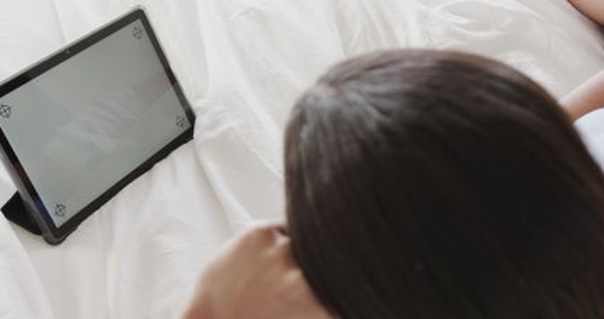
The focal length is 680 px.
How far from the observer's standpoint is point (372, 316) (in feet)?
1.36

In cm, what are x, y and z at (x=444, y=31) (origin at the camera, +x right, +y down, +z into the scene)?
(22, -20, 103)

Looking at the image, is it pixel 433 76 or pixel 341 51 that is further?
pixel 341 51

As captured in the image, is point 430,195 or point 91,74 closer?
point 430,195

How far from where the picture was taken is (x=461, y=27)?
41.3 inches

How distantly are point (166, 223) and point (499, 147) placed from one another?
516 mm

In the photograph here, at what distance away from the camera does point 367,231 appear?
390 millimetres

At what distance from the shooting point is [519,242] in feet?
1.25

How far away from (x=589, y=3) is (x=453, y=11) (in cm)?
25

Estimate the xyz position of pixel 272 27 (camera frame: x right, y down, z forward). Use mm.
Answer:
(-45, -204, 1049)

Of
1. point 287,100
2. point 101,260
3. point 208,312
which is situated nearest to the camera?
point 208,312

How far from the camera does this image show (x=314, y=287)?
449mm

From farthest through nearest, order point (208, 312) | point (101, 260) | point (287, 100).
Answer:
1. point (287, 100)
2. point (101, 260)
3. point (208, 312)

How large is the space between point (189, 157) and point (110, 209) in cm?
13

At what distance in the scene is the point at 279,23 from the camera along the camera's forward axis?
105 centimetres

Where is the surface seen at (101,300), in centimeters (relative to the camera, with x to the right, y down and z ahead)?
(-22, 16, 75)

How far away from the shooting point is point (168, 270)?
2.52 feet

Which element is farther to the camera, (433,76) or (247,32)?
(247,32)

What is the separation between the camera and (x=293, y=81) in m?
0.97

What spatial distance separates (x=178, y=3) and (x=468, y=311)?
813mm

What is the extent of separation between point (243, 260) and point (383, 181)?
188mm

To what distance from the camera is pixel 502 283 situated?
0.39 meters

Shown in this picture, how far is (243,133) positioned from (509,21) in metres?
0.47
